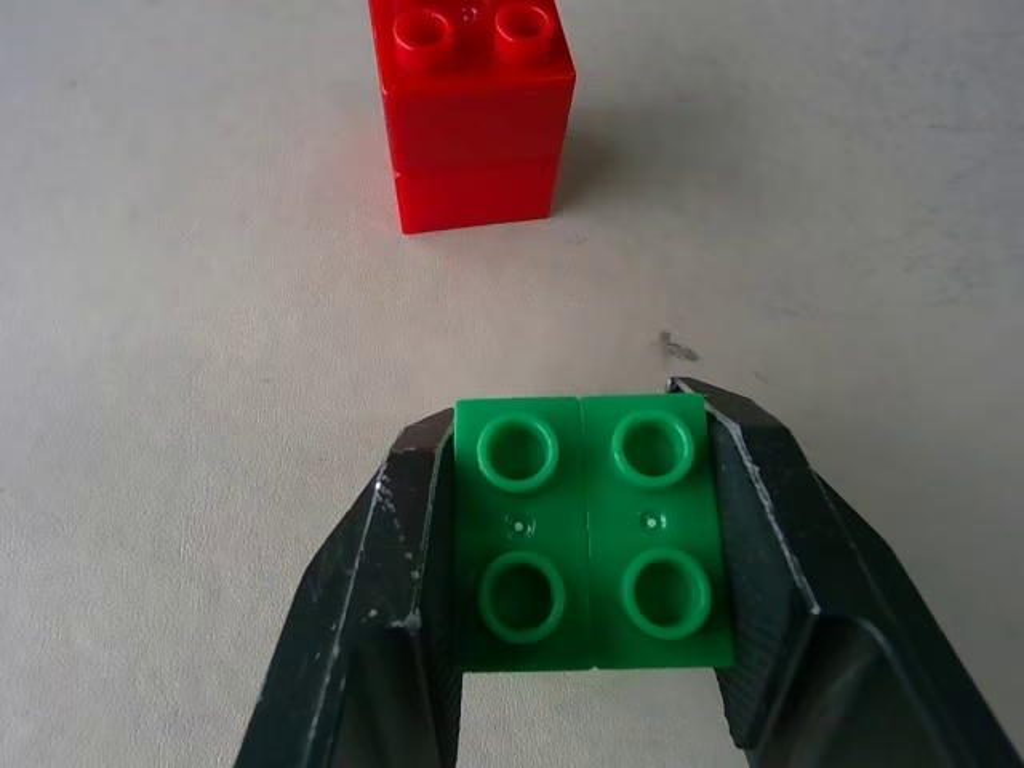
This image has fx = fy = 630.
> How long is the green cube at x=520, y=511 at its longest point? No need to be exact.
3cm
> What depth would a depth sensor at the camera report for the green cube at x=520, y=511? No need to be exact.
8cm
